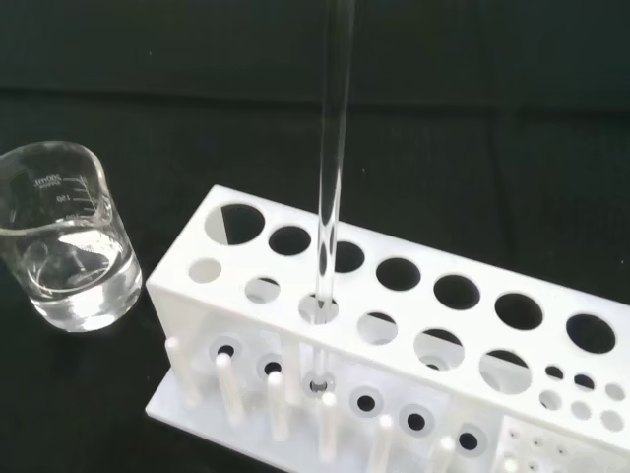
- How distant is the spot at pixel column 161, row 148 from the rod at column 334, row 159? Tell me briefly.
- Around 287 mm.
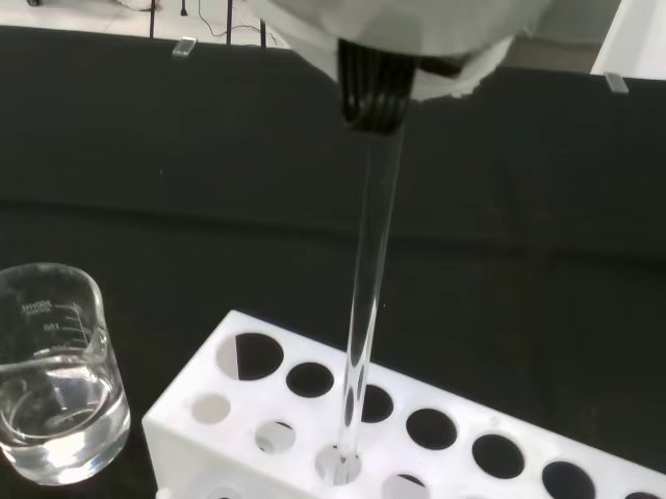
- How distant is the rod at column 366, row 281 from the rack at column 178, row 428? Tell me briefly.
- Around 117 mm.
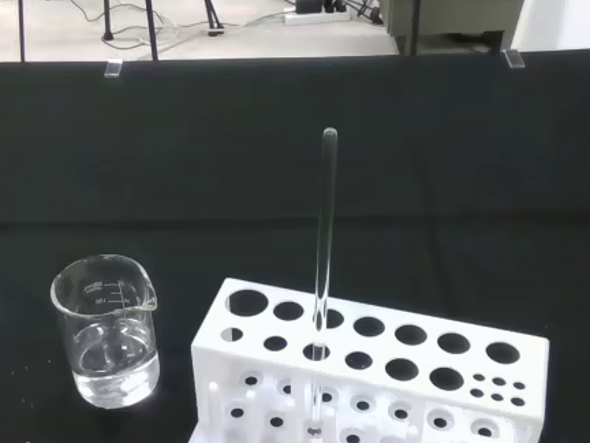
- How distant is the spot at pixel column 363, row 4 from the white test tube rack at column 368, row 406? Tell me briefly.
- Around 2566 mm.
